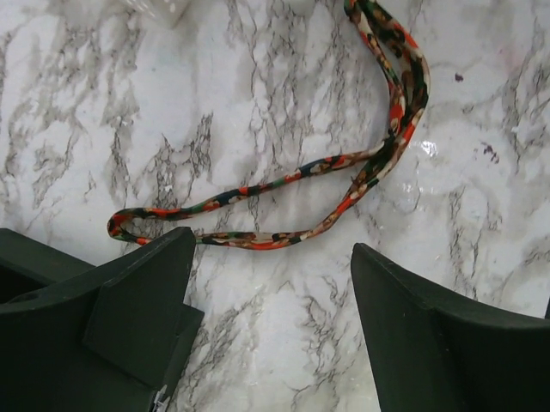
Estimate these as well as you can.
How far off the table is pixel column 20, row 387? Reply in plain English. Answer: Measured up from the table, pixel column 20, row 387 is at 286 mm.
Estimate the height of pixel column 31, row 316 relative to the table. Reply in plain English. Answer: Pixel column 31, row 316 is 286 mm above the table.
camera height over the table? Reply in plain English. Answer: The lens's height over the table is 346 mm.
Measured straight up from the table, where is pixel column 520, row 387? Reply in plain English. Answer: Pixel column 520, row 387 is 289 mm above the table.
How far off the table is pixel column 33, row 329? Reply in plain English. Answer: Pixel column 33, row 329 is 286 mm above the table.
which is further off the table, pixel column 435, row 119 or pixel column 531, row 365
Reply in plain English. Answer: The one that's higher is pixel column 531, row 365.
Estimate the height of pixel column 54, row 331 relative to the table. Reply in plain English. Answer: Pixel column 54, row 331 is 280 mm above the table.
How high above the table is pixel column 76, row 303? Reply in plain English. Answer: Pixel column 76, row 303 is 274 mm above the table.
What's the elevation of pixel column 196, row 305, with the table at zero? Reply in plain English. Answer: Relative to the table, the height of pixel column 196, row 305 is 0 mm.
